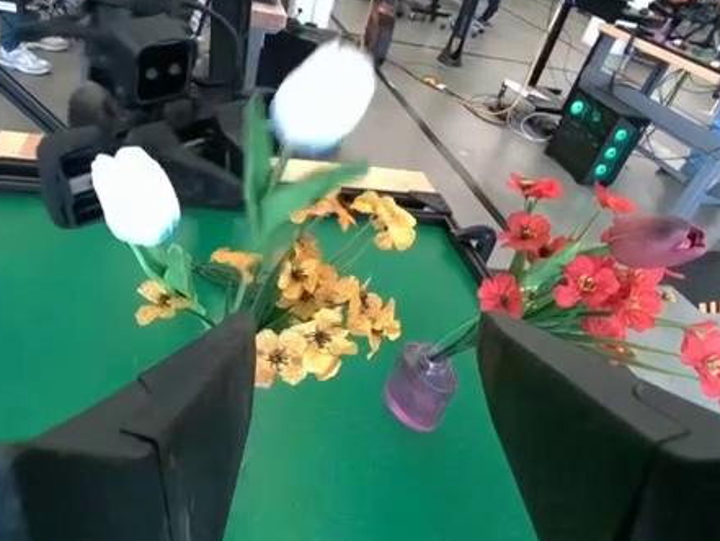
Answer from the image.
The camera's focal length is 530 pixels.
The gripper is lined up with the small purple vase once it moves 9.1 cm right and 25.6 cm down.
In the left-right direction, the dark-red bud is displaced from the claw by 18.4 cm right.
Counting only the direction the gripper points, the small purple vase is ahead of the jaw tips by 35.1 cm.
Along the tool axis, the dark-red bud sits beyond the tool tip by 18.8 cm.
